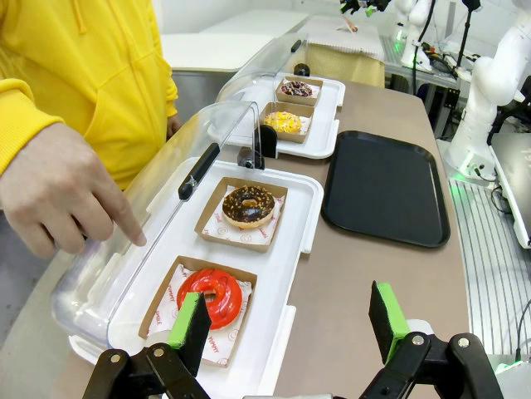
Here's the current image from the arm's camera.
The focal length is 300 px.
How wide does the hand have to open to take the chocolate-glazed donut at (247,207)? Roughly is fine. Use a full sentence. Width-wise, the chocolate-glazed donut at (247,207) comes in at 9 cm.
How far away from the viewer does the chocolate-glazed donut at (247,207) sit? Roughly is fine. Use a full sentence. The picture puts the chocolate-glazed donut at (247,207) at a depth of 53 cm.
How far would I have to move to get from the chocolate-glazed donut at (247,207) to the white display tray at (251,373) in a straight line? Roughly is fine. Use a full sentence. The direct distance between the chocolate-glazed donut at (247,207) and the white display tray at (251,373) works out to 28 cm.
Along the viewing direction, how far away is the white display tray at (251,373)? Roughly is fine. Use a full sentence. Relative to the camera, the white display tray at (251,373) sits at a depth of 36 cm.
